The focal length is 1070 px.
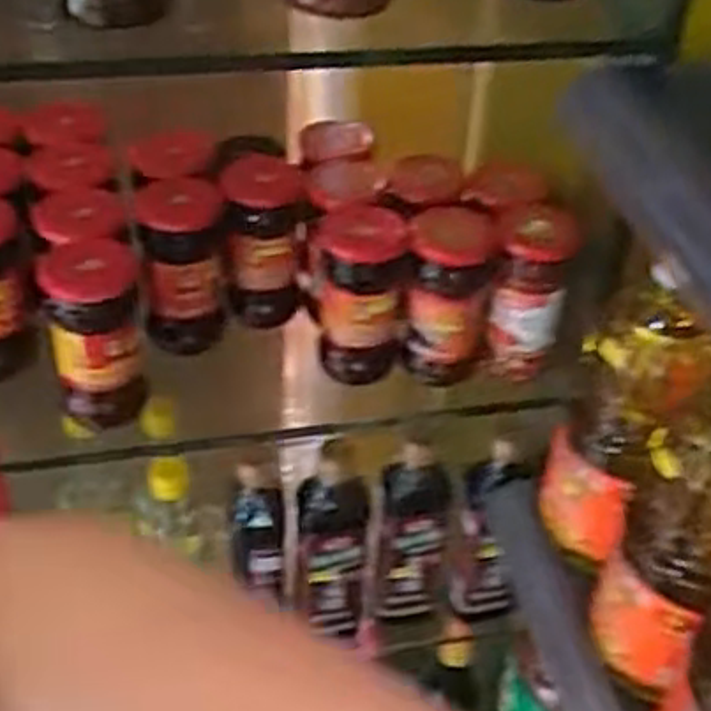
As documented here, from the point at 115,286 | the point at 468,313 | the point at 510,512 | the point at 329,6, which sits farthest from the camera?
the point at 510,512

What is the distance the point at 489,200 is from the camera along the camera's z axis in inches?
33.65

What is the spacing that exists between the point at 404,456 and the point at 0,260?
0.38 m

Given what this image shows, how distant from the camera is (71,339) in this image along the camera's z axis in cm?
75.1

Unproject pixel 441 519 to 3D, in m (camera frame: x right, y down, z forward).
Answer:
(0.080, 0.150, 0.988)

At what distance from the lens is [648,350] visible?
2.428ft

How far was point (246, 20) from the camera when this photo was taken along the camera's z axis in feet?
2.34

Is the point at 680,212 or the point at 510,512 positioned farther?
the point at 510,512

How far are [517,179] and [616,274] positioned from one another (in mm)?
127

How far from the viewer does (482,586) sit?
1.05 meters

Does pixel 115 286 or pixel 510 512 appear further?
pixel 510 512

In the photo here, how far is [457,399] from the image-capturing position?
902 mm

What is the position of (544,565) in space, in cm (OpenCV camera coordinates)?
(16.2, 17.9, 91.6)

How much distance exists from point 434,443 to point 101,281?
345mm

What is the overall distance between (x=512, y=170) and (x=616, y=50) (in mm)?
223

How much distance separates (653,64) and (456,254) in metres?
0.20

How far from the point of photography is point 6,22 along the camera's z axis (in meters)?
0.66

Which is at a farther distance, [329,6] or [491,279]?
[491,279]

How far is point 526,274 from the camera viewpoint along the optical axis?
2.684ft

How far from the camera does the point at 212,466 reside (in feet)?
2.92

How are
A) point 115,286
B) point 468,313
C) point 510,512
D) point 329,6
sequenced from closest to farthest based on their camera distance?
point 329,6, point 115,286, point 468,313, point 510,512

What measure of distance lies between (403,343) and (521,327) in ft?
0.32

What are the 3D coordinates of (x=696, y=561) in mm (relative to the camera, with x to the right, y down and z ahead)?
(218, 132, 680)
